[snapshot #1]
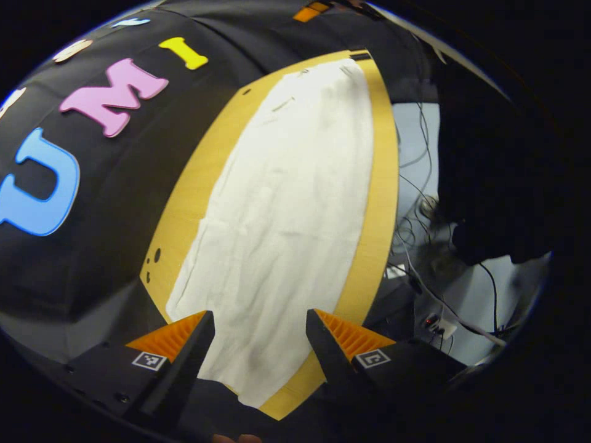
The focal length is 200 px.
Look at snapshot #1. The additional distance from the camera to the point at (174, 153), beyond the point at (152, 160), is 3.5 in.
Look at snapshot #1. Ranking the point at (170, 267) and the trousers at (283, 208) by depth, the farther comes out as the point at (170, 267).
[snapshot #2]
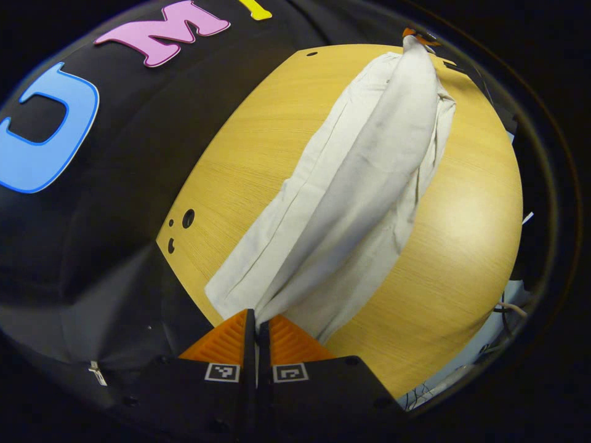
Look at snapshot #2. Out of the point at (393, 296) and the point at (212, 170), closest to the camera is the point at (393, 296).
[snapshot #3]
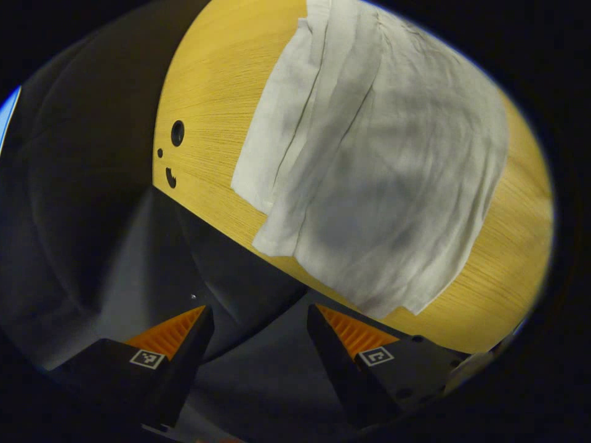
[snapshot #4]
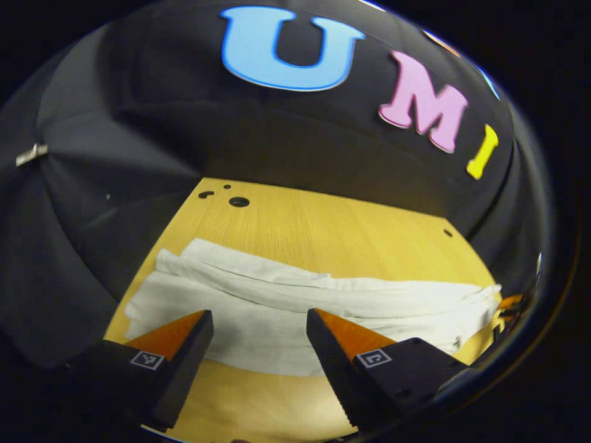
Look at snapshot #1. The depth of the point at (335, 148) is 11.0 in.
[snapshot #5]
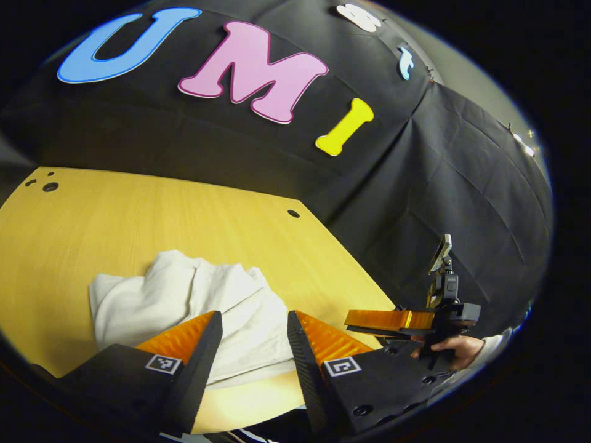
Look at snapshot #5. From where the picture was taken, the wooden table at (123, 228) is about 11.9 in away.
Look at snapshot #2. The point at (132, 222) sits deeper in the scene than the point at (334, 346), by 8.7 in.
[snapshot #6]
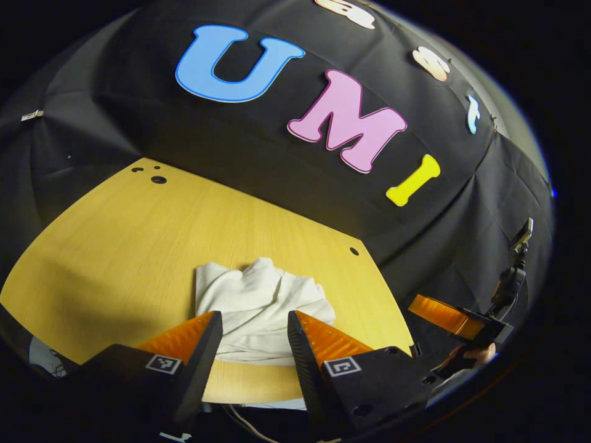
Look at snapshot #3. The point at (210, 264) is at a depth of 17.9 in.
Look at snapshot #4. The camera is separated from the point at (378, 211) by 27.1 in.
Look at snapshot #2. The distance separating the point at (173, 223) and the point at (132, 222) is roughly 5.1 in.
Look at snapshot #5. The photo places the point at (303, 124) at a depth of 22.9 in.
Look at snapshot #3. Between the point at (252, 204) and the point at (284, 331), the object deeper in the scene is the point at (284, 331).
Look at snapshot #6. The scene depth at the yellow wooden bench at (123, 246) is 11.2 in.
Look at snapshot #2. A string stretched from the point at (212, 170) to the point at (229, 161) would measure 2.5 in.
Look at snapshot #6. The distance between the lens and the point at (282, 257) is 22.7 in.
